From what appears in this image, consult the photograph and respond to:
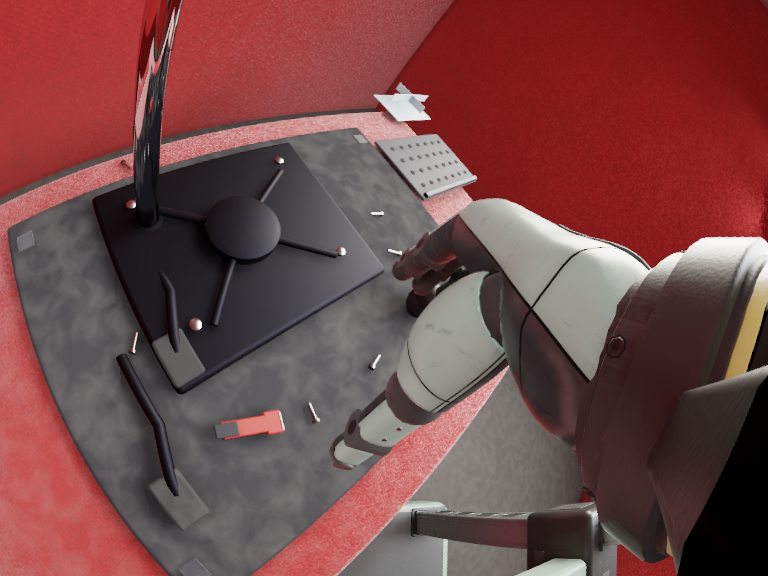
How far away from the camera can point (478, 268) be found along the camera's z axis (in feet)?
0.349

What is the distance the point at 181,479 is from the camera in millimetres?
355

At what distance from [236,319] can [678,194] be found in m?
2.208

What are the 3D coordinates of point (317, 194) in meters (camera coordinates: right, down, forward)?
(-0.146, -0.205, 0.723)

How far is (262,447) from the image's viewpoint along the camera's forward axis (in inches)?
18.12

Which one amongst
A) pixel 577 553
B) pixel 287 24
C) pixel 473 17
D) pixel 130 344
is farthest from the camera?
pixel 473 17

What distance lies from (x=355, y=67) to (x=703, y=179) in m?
2.244

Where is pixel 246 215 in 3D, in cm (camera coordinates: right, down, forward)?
(-24.9, -13.1, 57.5)

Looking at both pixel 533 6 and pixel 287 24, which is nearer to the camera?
pixel 287 24

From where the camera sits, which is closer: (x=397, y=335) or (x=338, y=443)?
(x=338, y=443)

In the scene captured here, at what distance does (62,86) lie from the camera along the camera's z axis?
0.721m

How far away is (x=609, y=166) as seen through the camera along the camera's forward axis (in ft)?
5.357

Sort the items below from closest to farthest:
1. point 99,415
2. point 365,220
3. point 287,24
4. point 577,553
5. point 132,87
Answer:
point 99,415
point 577,553
point 365,220
point 132,87
point 287,24

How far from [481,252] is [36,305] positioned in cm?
63.0

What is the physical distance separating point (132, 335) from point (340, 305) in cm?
38.2

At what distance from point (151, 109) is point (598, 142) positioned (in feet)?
6.974

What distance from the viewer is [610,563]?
1.444 ft

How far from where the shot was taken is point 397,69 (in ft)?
7.150

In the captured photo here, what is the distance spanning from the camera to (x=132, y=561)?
11.08 inches

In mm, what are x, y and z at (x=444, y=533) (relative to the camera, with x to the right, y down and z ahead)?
(179, 728, 822)

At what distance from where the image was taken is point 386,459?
57.5 centimetres

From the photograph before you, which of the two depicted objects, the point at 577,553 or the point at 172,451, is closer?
the point at 172,451

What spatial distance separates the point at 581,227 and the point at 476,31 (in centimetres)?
145.8
